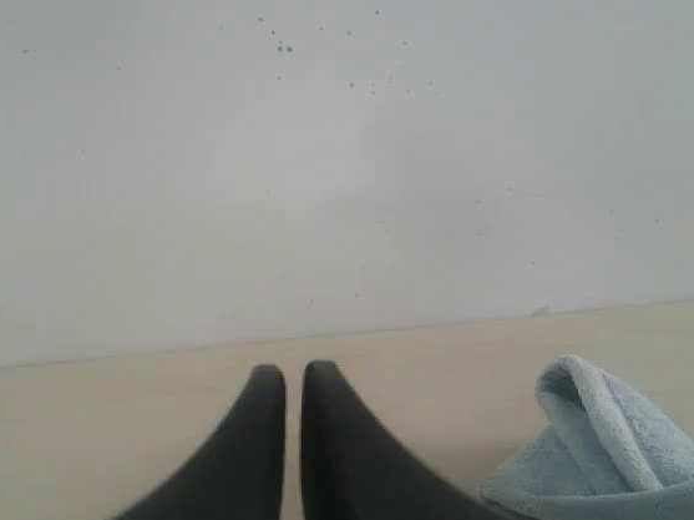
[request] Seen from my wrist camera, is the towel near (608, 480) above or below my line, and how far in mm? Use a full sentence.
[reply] The gripper's vertical error to the towel near (608, 480), expressed in its own frame, is 171 mm down.
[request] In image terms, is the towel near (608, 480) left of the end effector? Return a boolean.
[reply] False
